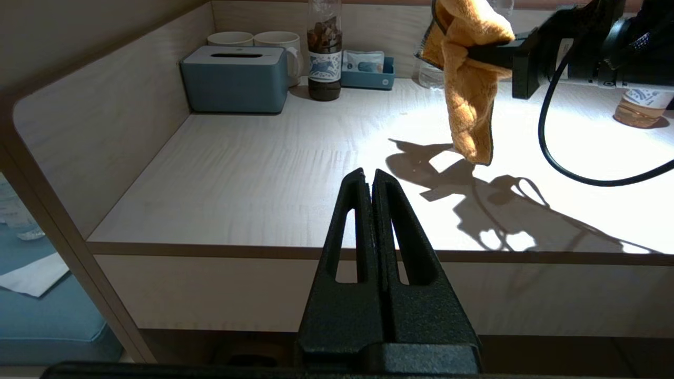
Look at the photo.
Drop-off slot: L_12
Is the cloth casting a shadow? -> Yes, it is
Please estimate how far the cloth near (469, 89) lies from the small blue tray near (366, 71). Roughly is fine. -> Roughly 35 cm.
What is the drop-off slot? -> The drop-off slot is L_12.
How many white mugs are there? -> Two mugs
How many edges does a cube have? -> A cube has twelve edges.
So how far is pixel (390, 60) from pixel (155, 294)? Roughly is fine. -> That's roughly 59 cm.
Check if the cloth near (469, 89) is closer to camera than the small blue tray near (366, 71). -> Yep
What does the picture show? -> A black gripper points at a pale wooden surface with mugs, a blue-grey box, bottles and a small blue tray, while another robot arm holds up an orange cloth.
